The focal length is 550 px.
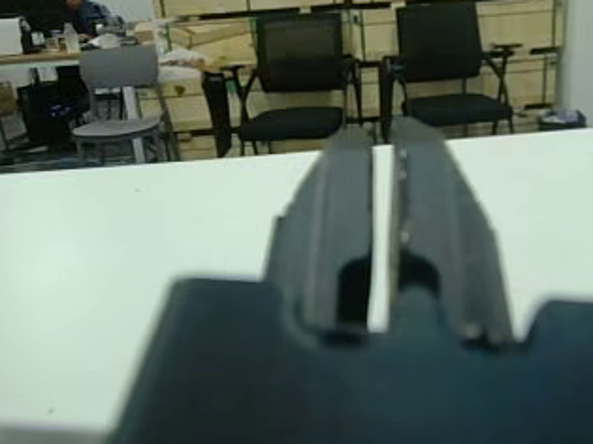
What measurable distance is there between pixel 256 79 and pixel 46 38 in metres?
1.539

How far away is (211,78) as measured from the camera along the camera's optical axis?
239.7cm

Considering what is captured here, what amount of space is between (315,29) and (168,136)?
0.868m

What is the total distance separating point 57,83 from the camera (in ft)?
10.962

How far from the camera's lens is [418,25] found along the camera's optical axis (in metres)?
2.247

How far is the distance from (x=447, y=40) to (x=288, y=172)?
6.155 feet

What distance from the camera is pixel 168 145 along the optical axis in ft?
8.887

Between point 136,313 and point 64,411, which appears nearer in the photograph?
point 64,411

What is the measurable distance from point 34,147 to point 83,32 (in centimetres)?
75.4

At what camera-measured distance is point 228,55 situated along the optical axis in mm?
2628

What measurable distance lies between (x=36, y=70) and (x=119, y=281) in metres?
3.449

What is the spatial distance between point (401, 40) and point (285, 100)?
58.8 centimetres

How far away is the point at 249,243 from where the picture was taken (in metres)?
0.457

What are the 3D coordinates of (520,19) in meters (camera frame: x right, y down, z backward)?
(1.015, -0.923, -2.374)

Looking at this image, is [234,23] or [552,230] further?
[234,23]

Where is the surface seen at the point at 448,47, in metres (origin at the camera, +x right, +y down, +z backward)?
(0.643, -0.740, -2.257)

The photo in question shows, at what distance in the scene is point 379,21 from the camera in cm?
241.5

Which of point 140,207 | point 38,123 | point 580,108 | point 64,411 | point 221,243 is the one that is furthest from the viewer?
point 38,123

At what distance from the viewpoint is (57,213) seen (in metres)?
0.585

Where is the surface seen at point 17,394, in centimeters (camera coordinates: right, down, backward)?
(-13.9, 8.7, -31.0)

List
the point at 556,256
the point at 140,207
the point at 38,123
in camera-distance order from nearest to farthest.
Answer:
the point at 556,256
the point at 140,207
the point at 38,123

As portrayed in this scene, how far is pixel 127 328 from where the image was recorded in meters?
0.357

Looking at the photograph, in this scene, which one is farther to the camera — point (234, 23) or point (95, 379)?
point (234, 23)
